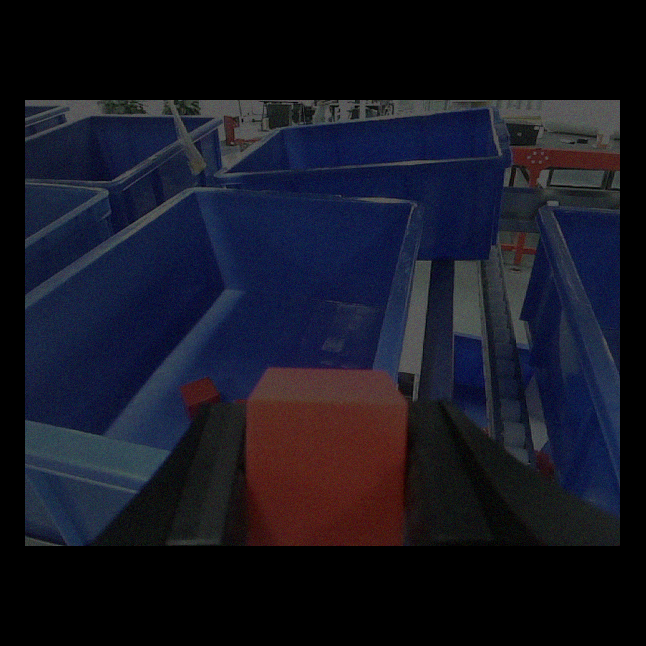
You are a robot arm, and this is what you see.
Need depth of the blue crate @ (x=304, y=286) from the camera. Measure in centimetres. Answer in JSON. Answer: {"result_cm": 71.3}
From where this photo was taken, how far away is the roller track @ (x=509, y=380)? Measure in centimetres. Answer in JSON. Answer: {"result_cm": 57.7}
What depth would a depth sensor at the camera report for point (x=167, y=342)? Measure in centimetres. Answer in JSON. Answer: {"result_cm": 62.7}
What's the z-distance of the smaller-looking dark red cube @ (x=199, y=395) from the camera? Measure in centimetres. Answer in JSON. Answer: {"result_cm": 50.8}
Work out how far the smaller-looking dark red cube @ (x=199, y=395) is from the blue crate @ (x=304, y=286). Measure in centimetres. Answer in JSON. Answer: {"result_cm": 26.6}
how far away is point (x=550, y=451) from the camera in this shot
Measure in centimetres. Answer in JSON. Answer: {"result_cm": 48.6}
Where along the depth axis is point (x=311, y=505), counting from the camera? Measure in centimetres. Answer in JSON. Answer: {"result_cm": 9.4}
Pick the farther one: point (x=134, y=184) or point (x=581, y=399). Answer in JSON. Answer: {"result": "point (x=134, y=184)"}
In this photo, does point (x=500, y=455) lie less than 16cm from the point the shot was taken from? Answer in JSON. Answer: {"result": true}
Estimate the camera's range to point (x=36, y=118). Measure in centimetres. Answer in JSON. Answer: {"result_cm": 106.4}
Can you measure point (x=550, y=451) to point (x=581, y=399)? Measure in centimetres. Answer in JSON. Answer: {"result_cm": 11.9}
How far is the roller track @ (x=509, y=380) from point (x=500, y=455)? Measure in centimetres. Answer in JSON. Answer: {"result_cm": 53.8}
